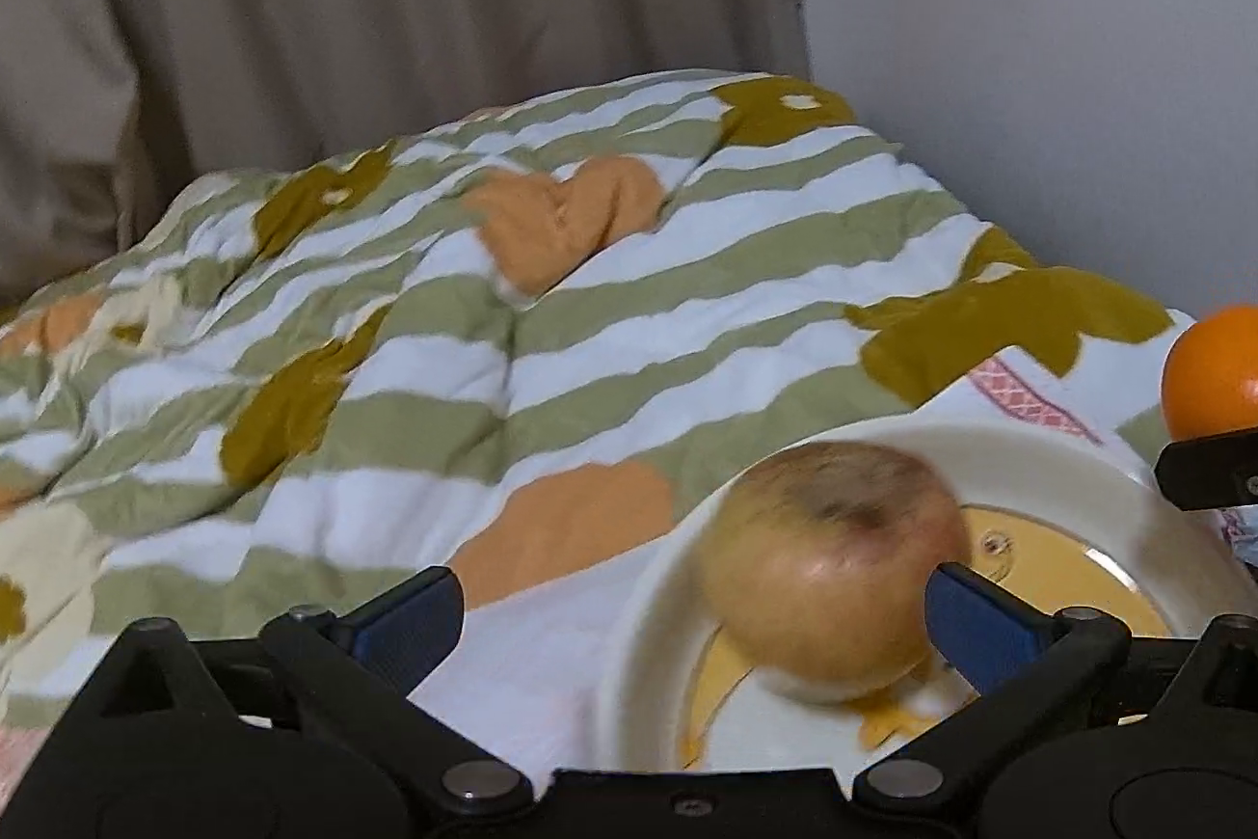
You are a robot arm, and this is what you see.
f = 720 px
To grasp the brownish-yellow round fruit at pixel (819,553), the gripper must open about seven centimetres.
